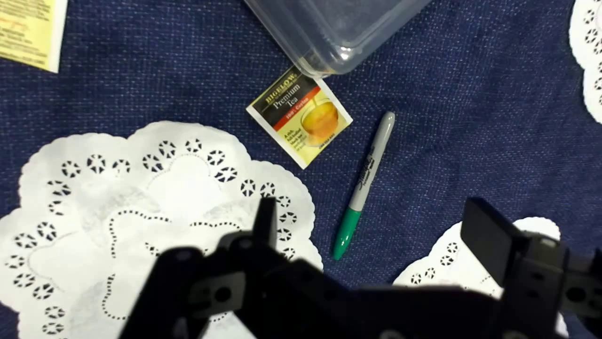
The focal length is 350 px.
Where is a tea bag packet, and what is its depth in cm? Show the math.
Location: (301, 117)
Opposite edges: (273, 84), (329, 142)
Apparent size = √((329 − 273)² + (142 − 84)²) = 81 px
True size ≈ 6.1 cm
Depth = focal length × true size ÷ apparent size = 350 × 6.1 ÷ 81 = 26.4 cm
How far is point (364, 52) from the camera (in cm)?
19.8
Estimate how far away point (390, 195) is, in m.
0.299
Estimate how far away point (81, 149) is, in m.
0.227
